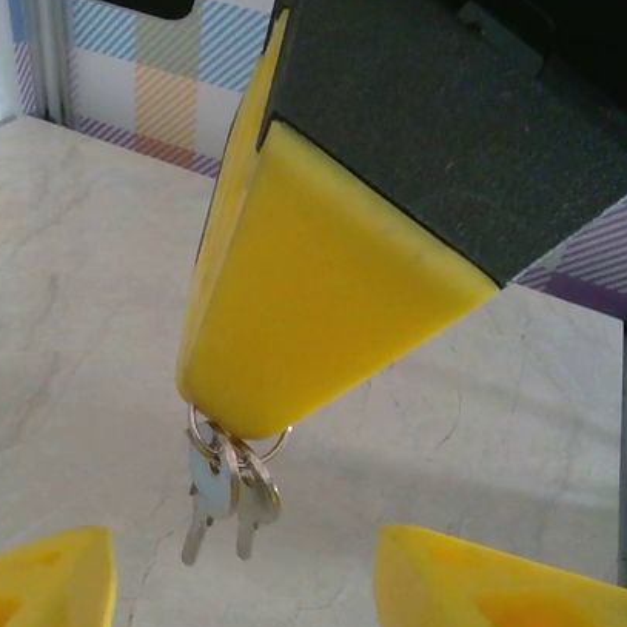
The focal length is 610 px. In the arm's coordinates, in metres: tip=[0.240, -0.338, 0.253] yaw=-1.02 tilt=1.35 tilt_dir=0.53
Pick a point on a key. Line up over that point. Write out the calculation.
Key: pixel (214, 489)
Going straight down, the gripper lands at: (244, 559)
Gap right in the image ≈ -0.006 m
Gap up in the image ≈ 0.002 m
Image right, in the arm's axes = (cos(yaw), sin(yaw)) = (cos(-1.02), sin(-1.02)) = (0.523, -0.852)
Image up, in the arm's axes = (-sin(yaw), cos(yaw)) = (0.852, 0.523)
Move = gap right × image right + gap up × image up = -0.006 × (0.523, -0.852) + 0.002 × (0.852, 0.523) = (-0.001, 0.006) m
New position = tip + move = (0.240, -0.338) + (-0.001, 0.006) = (0.239, -0.332) m
Distance to move = √((-0.001)² + 0.006²) = 0.006 m
Lined up before the move (within 0.02 m)? 0.006 < 0.02, so yes
